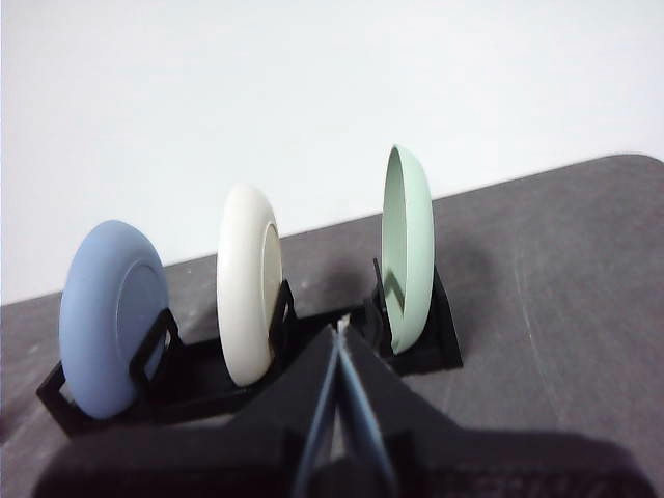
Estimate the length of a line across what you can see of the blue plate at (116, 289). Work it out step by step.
True span ≈ 16.9 cm
Edges: (77, 404), (138, 231)
Span in pixels = √((138 - 77)² + (404 - 231)²) = 183 px
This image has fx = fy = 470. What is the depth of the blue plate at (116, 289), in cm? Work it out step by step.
Distance from the camera = focal length × true span / span in pixels = 470 × 16.9 / 183 = 43.4 cm
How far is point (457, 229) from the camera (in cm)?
68.5
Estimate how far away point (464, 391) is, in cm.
41.7
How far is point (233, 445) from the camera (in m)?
0.055
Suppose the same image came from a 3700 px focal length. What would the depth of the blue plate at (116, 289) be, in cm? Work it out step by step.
Distance from the camera = focal length × true span / span in pixels = 3700 × 16.9 / 183 = 341.7 cm
